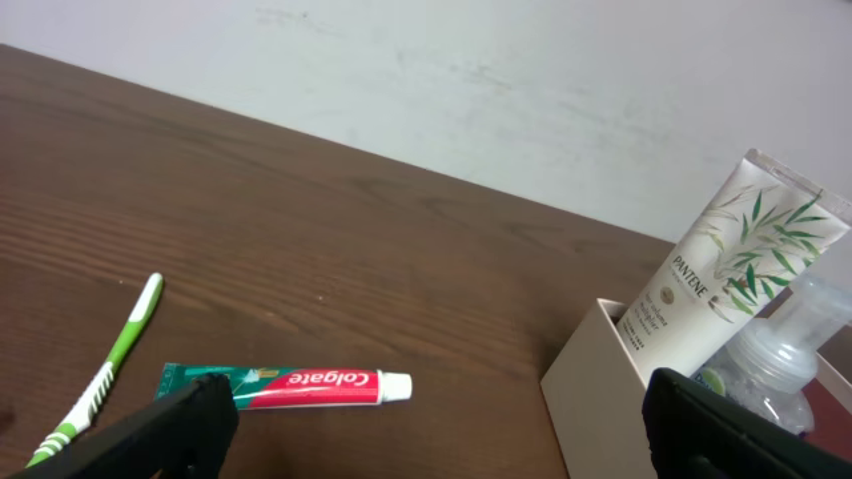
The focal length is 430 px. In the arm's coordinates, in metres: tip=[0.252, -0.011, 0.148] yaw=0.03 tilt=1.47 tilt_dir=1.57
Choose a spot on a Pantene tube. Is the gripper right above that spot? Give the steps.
Pantene tube: pixel (774, 218)
Going straight down, the gripper lands: below the image
Error right in the image ~ 0.165 m
Error up in the image ~ 0.117 m
Image right, in the arm's axes = (cos(yaw), sin(yaw)) = (cos(0.03), sin(0.03)) = (1.000, 0.030)
Image up, in the arm's axes = (-sin(yaw), cos(yaw)) = (-0.030, 1.000)
Move = error right * image right + error up * image up = 0.165 * (1.000, 0.030) + 0.117 * (-0.030, 1.000) = (0.161, 0.122) m
Target = tip + move = (0.252, -0.011) + (0.161, 0.122) = (0.413, 0.111) m
Distance to move = sqrt(0.161**2 + 0.122**2) = 0.202 m
Lined up (within 0.02 m)? 0.202 >= 0.02, so no
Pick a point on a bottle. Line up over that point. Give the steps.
Bottle: pixel (759, 371)
Going straight down, the gripper lands: below the image
Error right in the image ~ 0.208 m
Error up in the image ~ 0.099 m
Image right, in the arm's axes = (cos(yaw), sin(yaw)) = (cos(0.03), sin(0.03)) = (1.000, 0.030)
Image up, in the arm's axes = (-sin(yaw), cos(yaw)) = (-0.030, 1.000)
Move = error right * image right + error up * image up = 0.208 * (1.000, 0.030) + 0.099 * (-0.030, 1.000) = (0.205, 0.105) m
Target = tip + move = (0.252, -0.011) + (0.205, 0.105) = (0.457, 0.094) m
Distance to move = sqrt(0.205**2 + 0.105**2) = 0.230 m
Lined up before moving (within 0.02 m)? 0.230 >= 0.02, so no
